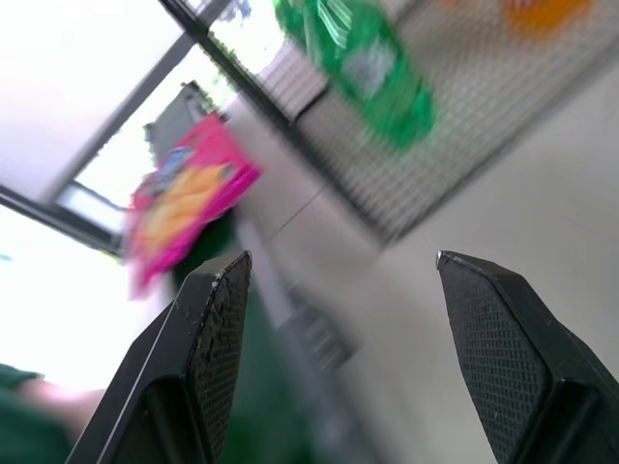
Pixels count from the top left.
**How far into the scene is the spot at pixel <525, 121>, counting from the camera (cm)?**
25.9 cm

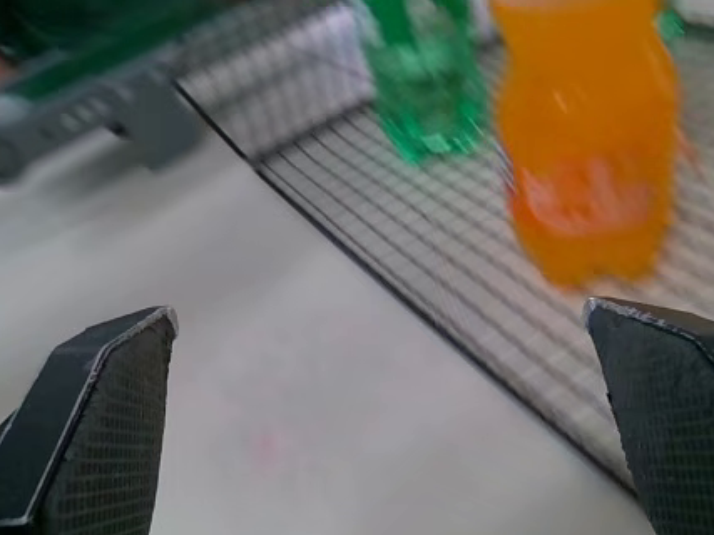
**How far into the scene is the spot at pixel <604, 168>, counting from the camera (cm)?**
22.9 cm

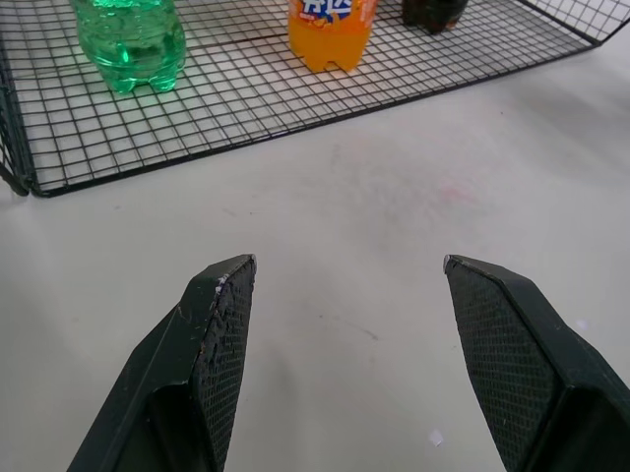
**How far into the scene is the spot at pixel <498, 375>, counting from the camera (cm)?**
7.4 cm

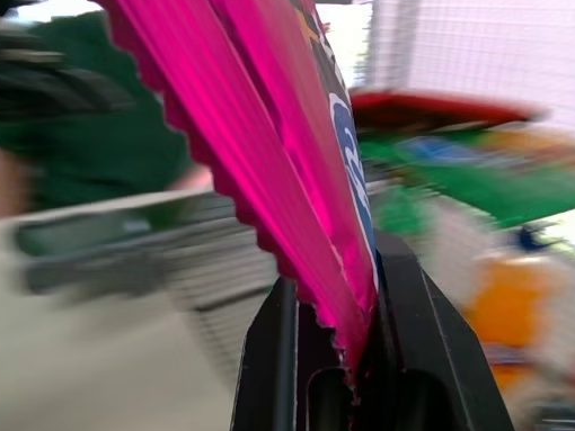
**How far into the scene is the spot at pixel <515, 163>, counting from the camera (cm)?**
25.1 cm

